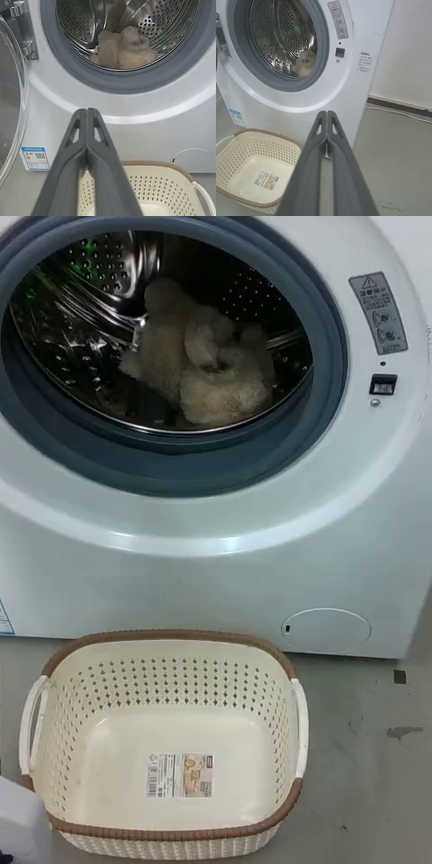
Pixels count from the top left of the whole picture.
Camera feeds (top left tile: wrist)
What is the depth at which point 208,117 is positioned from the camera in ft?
1.701

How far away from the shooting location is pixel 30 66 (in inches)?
17.56

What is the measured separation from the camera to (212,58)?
1.463 ft

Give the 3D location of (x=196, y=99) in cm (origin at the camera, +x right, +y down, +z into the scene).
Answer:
(20.1, -1.9, 49.6)

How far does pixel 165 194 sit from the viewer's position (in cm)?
57.8

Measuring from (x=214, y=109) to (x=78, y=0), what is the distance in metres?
0.548

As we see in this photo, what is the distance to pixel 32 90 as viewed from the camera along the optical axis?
46.4 centimetres

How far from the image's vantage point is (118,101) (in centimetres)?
51.0

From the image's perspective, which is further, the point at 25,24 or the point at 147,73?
the point at 147,73

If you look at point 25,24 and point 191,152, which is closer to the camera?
point 25,24

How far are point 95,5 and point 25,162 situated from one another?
1.877 ft

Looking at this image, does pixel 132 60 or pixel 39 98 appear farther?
pixel 132 60

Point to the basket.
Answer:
[155,166]

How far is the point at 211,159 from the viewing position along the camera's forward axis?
0.619 m

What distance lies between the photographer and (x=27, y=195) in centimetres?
62.6

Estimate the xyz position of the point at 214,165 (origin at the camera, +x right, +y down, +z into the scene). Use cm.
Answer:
(30.8, 16.9, 63.8)

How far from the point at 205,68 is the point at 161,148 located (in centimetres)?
23.7

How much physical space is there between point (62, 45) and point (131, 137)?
0.294 m
